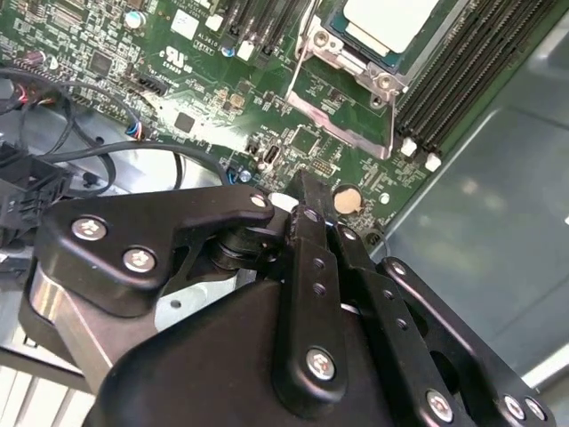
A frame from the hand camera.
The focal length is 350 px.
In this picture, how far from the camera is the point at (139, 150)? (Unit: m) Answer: 0.253 m from the camera.
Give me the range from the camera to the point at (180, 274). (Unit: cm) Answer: Roughly 9.7 cm from the viewpoint.
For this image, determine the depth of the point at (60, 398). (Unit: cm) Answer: I'd estimate 36.6 cm.
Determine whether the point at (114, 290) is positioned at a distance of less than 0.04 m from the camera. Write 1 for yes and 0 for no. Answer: 0
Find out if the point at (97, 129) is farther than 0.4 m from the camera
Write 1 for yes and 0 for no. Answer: 0
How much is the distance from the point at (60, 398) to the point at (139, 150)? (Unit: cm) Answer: It's about 29.5 cm.
